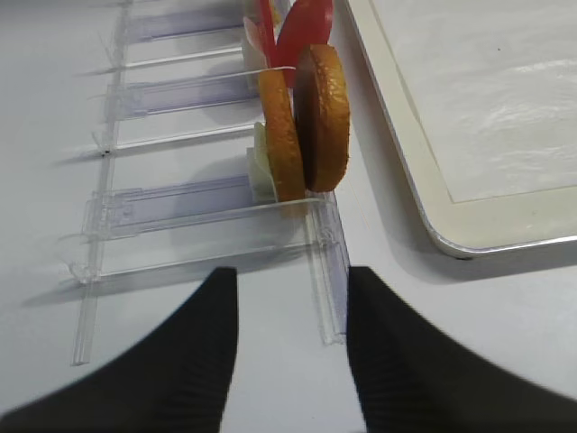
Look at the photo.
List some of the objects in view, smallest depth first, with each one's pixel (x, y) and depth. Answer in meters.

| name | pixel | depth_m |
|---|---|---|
| brown bread bun | [322, 107] | 0.241 |
| brown bread bun | [283, 152] | 0.255 |
| beige tray | [514, 222] | 0.311 |
| red plastic object | [266, 26] | 0.353 |
| red plastic object | [307, 23] | 0.360 |

